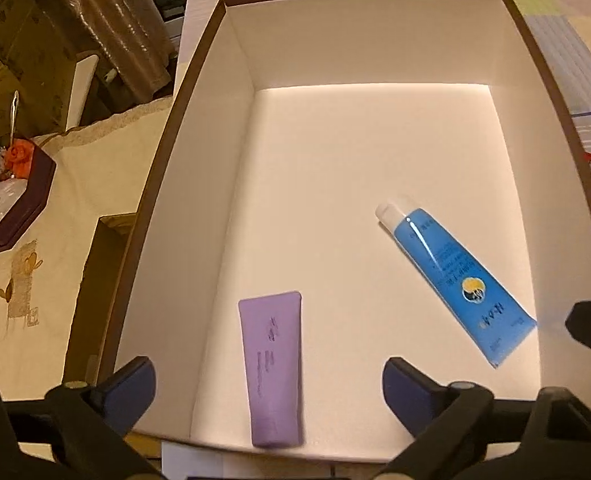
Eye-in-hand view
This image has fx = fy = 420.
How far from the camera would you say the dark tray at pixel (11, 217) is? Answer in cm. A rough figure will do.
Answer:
76 cm
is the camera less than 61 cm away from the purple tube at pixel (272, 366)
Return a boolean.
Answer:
True
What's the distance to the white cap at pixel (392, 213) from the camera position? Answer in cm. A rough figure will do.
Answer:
30 cm
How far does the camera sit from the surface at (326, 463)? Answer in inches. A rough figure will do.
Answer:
10 in
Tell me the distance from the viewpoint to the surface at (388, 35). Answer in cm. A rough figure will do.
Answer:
35 cm
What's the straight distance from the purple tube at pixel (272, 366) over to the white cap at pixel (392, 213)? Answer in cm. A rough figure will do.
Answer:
14 cm
